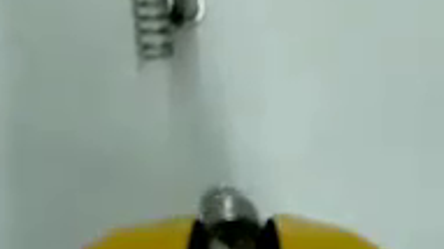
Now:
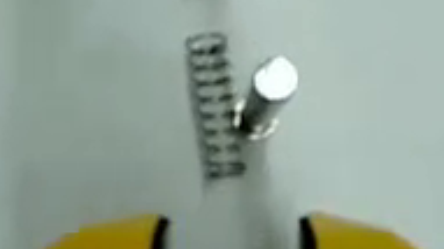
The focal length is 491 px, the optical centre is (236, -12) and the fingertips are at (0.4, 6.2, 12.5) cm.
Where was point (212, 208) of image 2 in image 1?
[145, 87]
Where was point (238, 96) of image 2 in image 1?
out of view
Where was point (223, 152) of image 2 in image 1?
[155, 35]
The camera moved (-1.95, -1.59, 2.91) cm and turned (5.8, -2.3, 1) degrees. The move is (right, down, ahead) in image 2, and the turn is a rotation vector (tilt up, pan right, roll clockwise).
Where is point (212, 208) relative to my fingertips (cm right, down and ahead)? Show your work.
Match in image 1: (145, 87)
Lens distortion: too large to triangulate
Estimated depth ≈ 16.0 cm
Right of the camera ≈ -0.8 cm
Down from the camera ≈ 7.7 cm
From the fingertips = (right, down, depth) − fingertips = (-0.8, 7.7, 16.0) − (0.4, 6.2, 12.5) = (-1.2, 1.5, 3.5) cm
Would the fingertips close on that exact spot? no
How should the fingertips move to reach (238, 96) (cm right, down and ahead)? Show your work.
Match in image 1: out of view, so can't triangulate
Estimated depth ≈ 17.9 cm
Right of the camera = (x − centre x) × depth ÷ focal length = (238 − 236) × 17.9 ÷ 491 = 0.1 cm
Down from the camera = (y − centre y) × depth ÷ focal length = (96 − (-12)) × 17.9 ÷ 491 = 3.9 cm
From the fingertips = (right, down, depth) − fingertips = (0.1, 3.9, 17.9) − (0.4, 6.2, 12.5) = (-0.3, -2.3, 5.4) cm
Would the fingertips close on that exact spot? no
